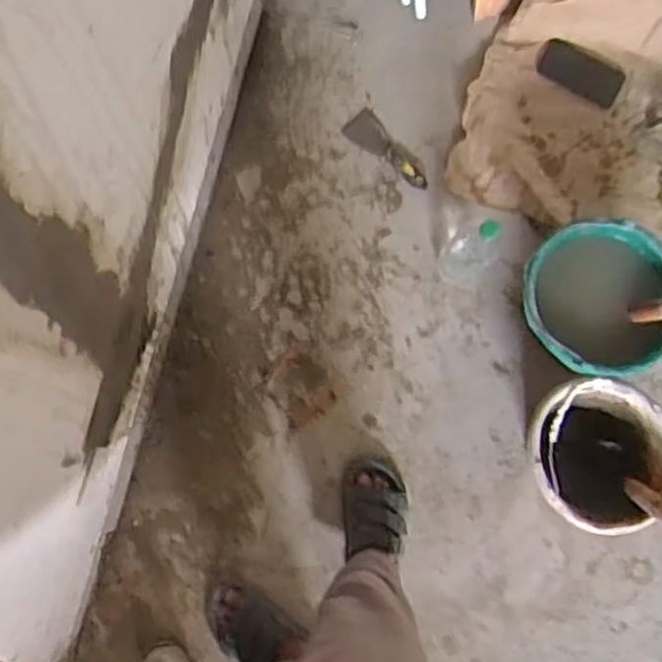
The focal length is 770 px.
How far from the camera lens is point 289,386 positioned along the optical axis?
1.431 meters

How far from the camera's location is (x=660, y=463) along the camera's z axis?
1298mm

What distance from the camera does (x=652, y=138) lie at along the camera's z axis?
1.539 m

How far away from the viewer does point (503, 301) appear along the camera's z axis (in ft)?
4.793

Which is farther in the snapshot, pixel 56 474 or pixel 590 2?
pixel 590 2

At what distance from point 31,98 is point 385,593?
2.137ft

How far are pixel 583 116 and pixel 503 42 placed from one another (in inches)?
8.61

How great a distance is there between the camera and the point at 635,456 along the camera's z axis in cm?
132.8

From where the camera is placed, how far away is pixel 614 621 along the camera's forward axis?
1.396 meters

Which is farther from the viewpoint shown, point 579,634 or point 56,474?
point 579,634

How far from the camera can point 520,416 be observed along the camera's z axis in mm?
1457

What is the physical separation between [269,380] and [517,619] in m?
0.623

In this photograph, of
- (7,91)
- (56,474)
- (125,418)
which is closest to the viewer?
(7,91)

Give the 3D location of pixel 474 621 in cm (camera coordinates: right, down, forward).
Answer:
(25.9, 52.6, 139.7)

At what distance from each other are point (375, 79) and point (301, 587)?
101.5 cm

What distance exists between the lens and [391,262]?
1.492 meters

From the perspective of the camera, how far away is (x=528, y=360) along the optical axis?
1.475 m

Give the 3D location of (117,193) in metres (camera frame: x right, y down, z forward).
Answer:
(-0.261, -0.168, 0.927)

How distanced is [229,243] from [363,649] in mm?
917

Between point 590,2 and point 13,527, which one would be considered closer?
point 13,527

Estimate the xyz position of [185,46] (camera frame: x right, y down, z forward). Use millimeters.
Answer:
(-204, -398, 1062)

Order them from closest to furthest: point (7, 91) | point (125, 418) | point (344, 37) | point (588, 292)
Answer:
point (7, 91), point (125, 418), point (588, 292), point (344, 37)

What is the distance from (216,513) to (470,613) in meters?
0.496
